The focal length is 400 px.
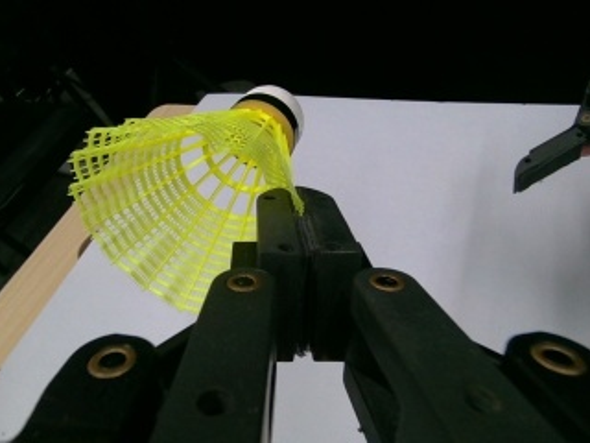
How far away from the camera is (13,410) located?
0.307 metres

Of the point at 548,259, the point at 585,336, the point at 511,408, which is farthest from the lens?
the point at 548,259

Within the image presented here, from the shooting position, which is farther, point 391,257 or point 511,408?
point 391,257

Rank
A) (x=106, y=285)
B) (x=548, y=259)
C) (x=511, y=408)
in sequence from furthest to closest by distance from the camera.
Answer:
(x=106, y=285)
(x=548, y=259)
(x=511, y=408)

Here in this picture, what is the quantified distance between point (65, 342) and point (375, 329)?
0.356 m

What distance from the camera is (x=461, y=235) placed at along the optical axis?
33.1 cm

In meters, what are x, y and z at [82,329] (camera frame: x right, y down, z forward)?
(-0.190, 0.096, 0.342)

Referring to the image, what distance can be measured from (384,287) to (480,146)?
0.356 metres

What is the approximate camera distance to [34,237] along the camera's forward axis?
4.342ft

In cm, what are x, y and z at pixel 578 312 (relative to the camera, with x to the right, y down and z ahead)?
(18.7, 6.1, 27.8)

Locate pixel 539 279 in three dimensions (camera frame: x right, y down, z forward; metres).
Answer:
(0.174, 0.041, 0.297)

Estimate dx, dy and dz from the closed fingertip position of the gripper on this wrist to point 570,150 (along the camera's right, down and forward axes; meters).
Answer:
(0.148, -0.041, 0.116)

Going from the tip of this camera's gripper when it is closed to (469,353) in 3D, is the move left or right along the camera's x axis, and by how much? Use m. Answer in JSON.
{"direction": "right", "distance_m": 0.023}

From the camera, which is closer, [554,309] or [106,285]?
[554,309]

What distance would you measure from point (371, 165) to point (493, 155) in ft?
0.352

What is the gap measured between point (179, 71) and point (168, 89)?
81mm

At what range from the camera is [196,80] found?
1.391 m

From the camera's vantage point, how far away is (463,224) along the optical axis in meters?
0.337

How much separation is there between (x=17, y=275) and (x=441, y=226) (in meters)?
0.447

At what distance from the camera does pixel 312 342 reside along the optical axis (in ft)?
0.282

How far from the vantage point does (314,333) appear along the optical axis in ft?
0.279

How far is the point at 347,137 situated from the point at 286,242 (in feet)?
1.176

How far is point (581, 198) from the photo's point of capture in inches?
13.00

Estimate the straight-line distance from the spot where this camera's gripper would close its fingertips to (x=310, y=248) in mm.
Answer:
25

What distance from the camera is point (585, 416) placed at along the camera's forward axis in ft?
0.170

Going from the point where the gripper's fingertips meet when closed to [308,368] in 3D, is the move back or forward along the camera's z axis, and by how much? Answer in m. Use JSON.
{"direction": "forward", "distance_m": 0.176}

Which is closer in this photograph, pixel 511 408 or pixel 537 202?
pixel 511 408
